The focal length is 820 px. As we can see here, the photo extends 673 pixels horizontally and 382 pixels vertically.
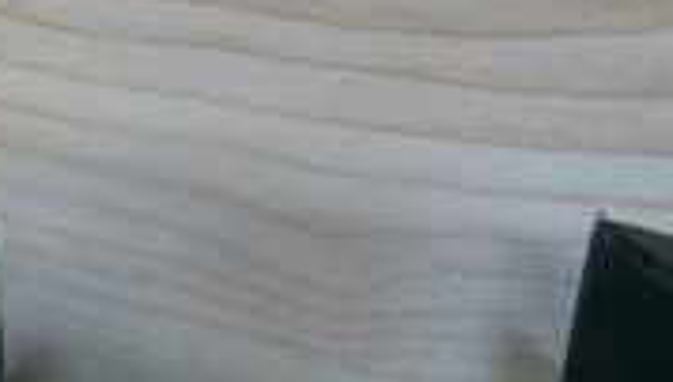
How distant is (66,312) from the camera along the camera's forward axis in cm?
10.5

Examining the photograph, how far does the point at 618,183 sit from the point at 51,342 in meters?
0.084

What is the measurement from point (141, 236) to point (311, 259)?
0.079 ft

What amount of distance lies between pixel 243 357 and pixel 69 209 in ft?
0.108

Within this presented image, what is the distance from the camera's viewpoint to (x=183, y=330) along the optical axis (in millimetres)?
106

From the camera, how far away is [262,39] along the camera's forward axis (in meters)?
0.134

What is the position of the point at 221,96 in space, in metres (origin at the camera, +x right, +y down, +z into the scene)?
(-0.018, -0.015, 0.127)

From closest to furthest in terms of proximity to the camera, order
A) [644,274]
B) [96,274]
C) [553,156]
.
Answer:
[644,274] → [96,274] → [553,156]

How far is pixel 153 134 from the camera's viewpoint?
12.2 centimetres

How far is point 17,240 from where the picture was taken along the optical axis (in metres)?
0.110

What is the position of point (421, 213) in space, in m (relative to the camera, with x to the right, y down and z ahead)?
(0.012, 0.003, 0.121)

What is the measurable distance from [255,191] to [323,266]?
0.050ft

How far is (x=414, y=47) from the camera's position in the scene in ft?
0.452

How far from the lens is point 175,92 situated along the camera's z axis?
4.99 inches

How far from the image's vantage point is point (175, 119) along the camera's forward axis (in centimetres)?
12.4

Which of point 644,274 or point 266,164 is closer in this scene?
point 644,274

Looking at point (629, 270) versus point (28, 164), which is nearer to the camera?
point (629, 270)

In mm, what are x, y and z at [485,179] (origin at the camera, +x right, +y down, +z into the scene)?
(21, -1, 126)

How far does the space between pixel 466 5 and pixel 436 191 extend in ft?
0.123

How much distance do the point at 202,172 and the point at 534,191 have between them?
0.049 meters

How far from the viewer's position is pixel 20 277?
0.107 meters

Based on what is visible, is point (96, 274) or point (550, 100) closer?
point (96, 274)

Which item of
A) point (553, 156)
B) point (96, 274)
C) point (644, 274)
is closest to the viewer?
point (644, 274)
